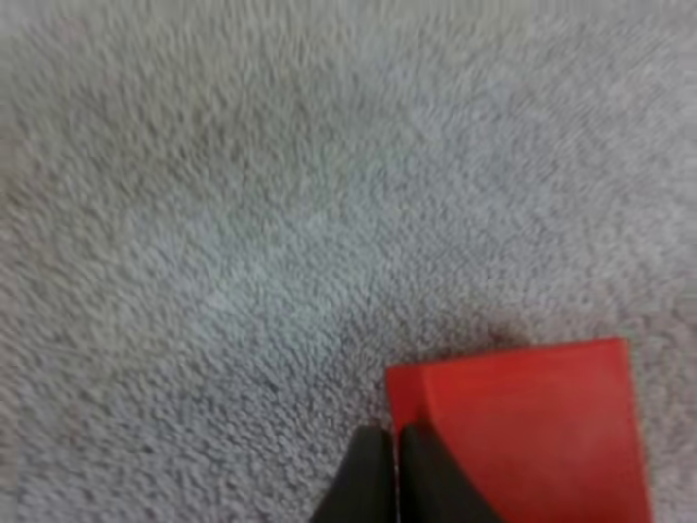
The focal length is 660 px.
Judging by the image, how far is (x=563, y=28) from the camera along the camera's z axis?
16.8 centimetres

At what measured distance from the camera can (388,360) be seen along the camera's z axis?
148 mm

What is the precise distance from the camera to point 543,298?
0.15 meters

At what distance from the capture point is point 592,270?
0.16 metres

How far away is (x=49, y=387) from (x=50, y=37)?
7.6 cm

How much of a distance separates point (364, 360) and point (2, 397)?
0.07 meters

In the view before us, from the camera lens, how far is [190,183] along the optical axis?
0.15 metres

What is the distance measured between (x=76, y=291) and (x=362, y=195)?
6.5 cm

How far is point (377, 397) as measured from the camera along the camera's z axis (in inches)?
5.76

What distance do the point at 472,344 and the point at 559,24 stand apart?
0.08 m

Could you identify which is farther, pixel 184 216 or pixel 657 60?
pixel 657 60

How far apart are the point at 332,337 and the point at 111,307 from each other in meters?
0.05

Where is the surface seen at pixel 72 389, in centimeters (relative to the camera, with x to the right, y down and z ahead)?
(-5.9, 2.4, 13.7)

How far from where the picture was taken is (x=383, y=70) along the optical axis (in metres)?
0.16

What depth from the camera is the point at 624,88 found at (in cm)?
16.5

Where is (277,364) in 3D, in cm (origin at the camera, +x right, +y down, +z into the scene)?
(-1.8, 2.0, 14.4)

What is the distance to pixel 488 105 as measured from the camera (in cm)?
16.1

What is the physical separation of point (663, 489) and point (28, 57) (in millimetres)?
173

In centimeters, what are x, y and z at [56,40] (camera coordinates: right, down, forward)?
(-6.8, -5.1, 14.8)

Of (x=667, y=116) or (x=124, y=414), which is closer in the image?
(x=124, y=414)
